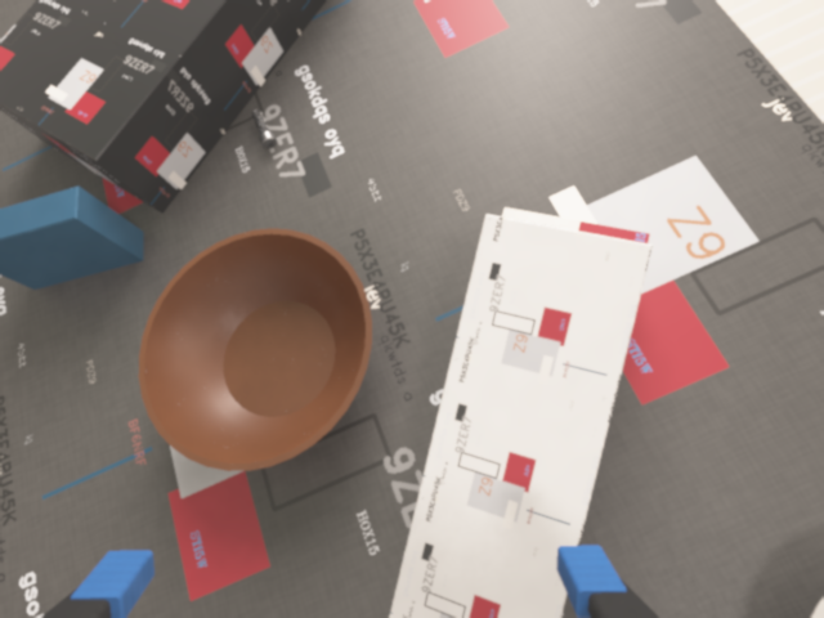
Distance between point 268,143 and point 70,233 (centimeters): 11.6
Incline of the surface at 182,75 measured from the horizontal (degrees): 90
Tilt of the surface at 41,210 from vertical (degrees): 90
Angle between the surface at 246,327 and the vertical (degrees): 89
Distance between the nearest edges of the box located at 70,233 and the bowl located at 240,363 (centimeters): 5.2
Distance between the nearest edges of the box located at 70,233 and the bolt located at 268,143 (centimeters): 8.6
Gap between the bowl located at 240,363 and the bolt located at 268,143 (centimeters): 7.6
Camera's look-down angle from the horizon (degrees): 68
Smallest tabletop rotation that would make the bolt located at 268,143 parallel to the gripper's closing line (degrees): 65
